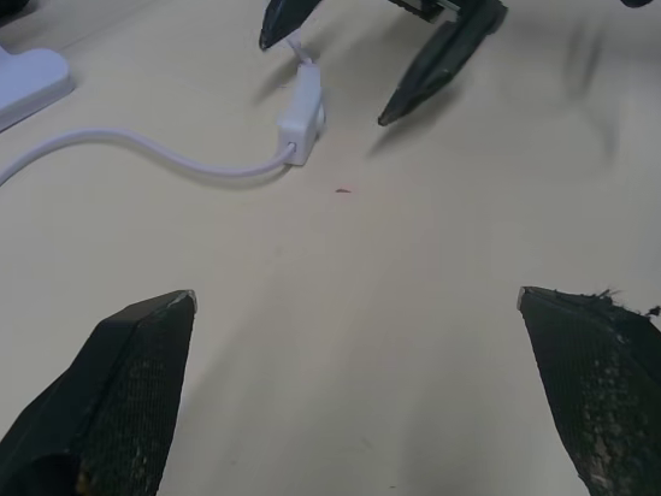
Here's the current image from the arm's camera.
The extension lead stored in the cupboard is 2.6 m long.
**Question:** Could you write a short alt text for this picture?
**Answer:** Dark gripper fingers above a pale tabletop with a white cord and another dark gripper near the top.

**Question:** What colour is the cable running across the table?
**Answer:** White

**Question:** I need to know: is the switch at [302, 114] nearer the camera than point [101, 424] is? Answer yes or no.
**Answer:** no

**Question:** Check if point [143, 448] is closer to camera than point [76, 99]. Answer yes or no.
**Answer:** yes

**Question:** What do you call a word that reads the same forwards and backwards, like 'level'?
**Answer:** A word that reads the same both ways is called a palindrome.

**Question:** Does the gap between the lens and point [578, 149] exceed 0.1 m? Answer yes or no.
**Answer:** yes

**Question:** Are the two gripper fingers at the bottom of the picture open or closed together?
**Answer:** They are open, with a wide gap between them.

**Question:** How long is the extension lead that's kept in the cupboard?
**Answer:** 2.6 m

